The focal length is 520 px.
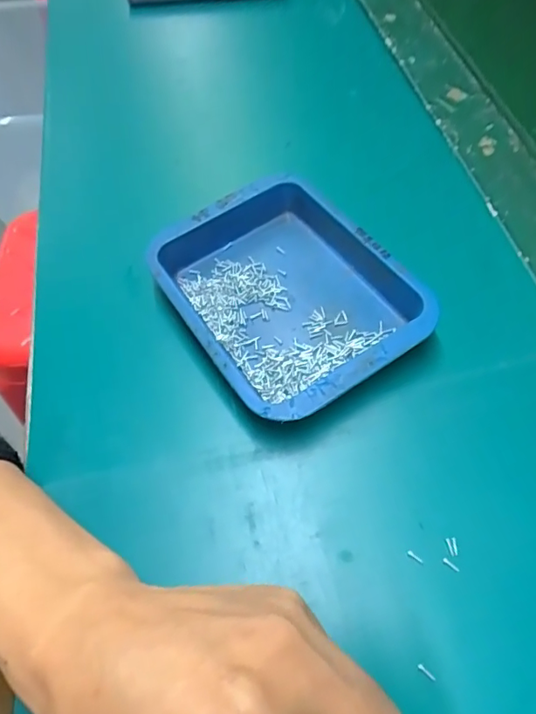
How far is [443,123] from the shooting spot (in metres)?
0.39

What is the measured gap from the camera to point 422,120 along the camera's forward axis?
1.308 ft

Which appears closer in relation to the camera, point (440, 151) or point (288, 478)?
point (288, 478)

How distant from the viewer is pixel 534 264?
1.059 ft

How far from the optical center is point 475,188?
35.8 cm

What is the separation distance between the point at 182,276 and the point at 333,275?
9.7cm

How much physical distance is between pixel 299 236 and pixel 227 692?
0.27m

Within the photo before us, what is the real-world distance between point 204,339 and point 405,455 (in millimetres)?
123

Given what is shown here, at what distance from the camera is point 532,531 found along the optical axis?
0.24 meters

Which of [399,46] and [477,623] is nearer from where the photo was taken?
[477,623]

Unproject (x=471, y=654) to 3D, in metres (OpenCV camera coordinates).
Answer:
(0.086, 0.126, 0.222)

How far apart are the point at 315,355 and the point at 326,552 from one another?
0.10 meters

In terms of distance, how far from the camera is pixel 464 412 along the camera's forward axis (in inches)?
10.79

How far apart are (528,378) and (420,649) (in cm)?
14.7

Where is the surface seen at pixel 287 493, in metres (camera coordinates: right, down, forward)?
(0.010, 0.069, 0.264)

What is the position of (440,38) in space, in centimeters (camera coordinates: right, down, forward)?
(15.0, -27.7, 45.5)

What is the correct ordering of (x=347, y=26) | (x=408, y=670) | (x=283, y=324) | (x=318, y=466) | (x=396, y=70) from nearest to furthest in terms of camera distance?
(x=408, y=670), (x=318, y=466), (x=283, y=324), (x=396, y=70), (x=347, y=26)

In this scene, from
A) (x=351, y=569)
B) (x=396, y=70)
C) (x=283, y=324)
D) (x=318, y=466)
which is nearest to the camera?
(x=351, y=569)

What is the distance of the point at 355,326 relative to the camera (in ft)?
1.00

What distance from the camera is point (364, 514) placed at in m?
0.26

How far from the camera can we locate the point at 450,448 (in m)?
0.27

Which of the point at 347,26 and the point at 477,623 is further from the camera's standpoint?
the point at 347,26

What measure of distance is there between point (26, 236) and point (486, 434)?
68.3 cm
